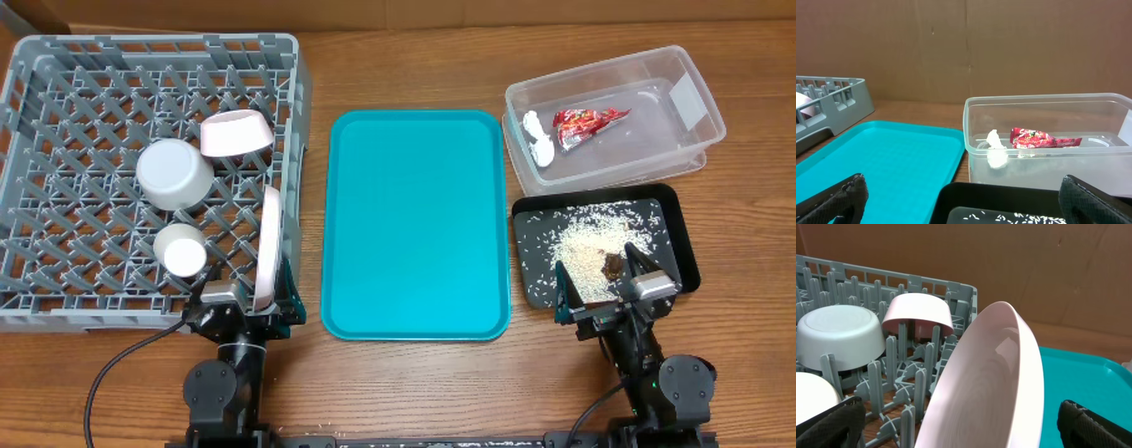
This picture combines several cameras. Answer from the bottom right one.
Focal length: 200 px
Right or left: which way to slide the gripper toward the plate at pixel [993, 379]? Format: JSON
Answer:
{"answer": "right"}
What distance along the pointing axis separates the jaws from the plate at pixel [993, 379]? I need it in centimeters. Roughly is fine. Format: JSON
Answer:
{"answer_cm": 6}
